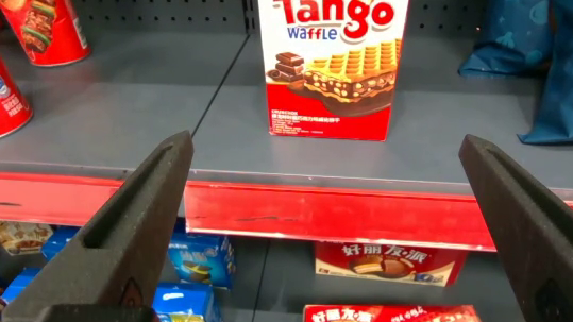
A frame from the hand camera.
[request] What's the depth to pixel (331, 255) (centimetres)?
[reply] 64.0 cm.
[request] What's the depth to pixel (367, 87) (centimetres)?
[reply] 28.5 cm.
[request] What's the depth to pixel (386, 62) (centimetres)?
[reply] 27.1 cm.
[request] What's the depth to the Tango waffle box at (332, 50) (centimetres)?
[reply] 26.4 cm.
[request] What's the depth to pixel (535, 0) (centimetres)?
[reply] 32.3 cm.
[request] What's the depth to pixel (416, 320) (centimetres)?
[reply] 47.9 cm.
